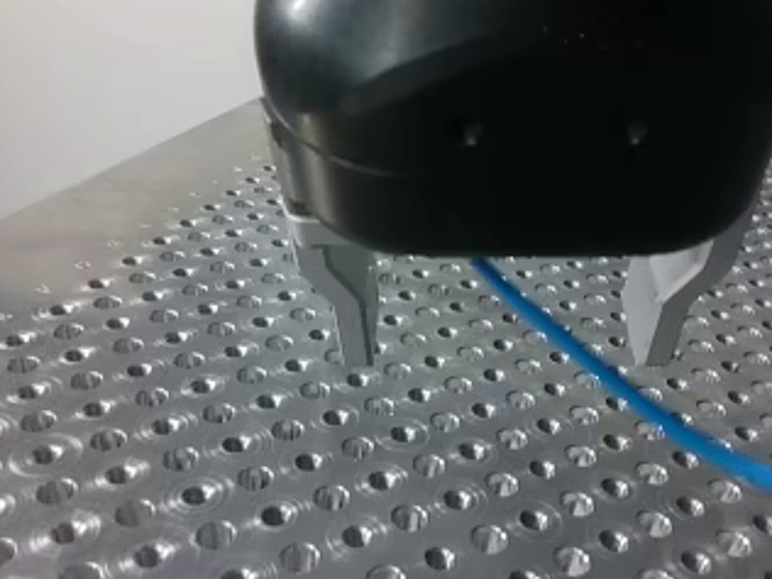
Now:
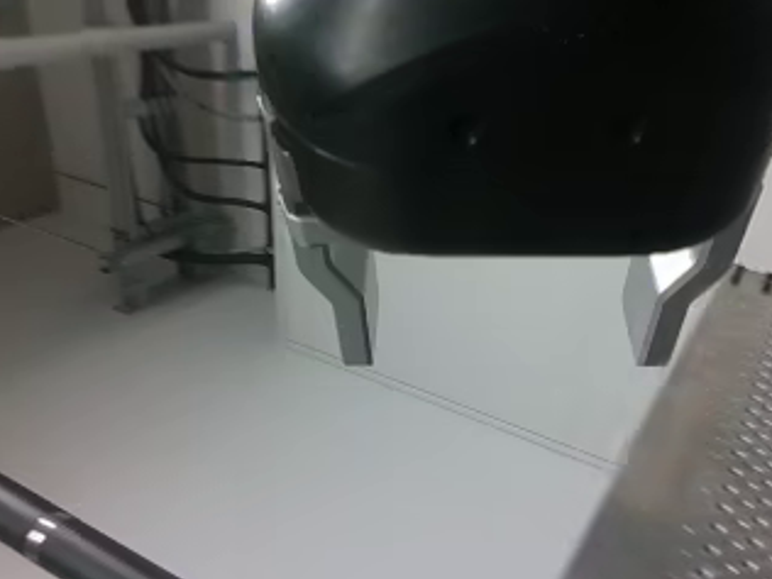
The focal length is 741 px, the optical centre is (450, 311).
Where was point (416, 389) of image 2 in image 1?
hidden
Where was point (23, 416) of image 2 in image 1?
out of view
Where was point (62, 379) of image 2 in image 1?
out of view
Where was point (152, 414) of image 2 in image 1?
out of view
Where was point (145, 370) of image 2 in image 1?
out of view
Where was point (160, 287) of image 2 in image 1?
out of view
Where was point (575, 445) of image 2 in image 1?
hidden
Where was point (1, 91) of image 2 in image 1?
out of view
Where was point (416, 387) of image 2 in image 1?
hidden
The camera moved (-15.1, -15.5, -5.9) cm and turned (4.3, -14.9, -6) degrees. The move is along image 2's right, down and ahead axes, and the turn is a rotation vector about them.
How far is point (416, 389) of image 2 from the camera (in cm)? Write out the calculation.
Match in image 1: hidden, so can't triangulate
Estimated depth ≈ 168.9 cm
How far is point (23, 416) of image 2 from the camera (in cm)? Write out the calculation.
Match in image 1: out of view, so can't triangulate
Estimated depth ≈ 153.3 cm
